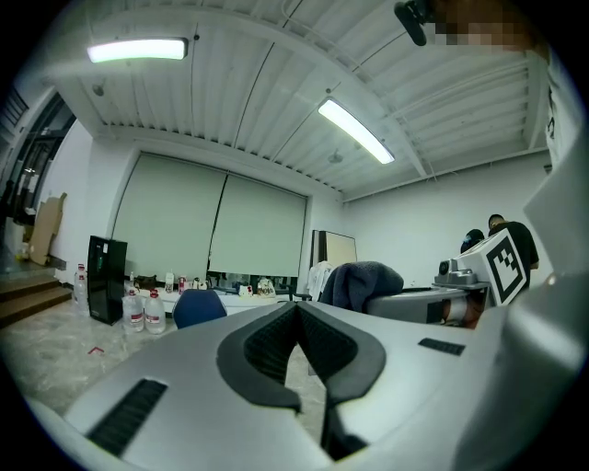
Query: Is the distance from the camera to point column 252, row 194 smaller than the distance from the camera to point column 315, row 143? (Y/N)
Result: N
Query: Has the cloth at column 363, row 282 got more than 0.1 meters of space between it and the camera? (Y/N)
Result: Y
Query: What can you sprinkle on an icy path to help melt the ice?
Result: Salt
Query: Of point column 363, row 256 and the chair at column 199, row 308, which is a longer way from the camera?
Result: point column 363, row 256
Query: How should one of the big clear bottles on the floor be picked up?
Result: Grip it firmly near the top and support it from below, keeping it upright in case it has liquid inside.
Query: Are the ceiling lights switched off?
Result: No, the ceiling lights are on.
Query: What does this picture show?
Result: It is a wide fisheye view past a gripper's dark jaws into a white-walled room with pale window blinds, bottles on the floor, a dark garment draped over something and people in the background at the right.
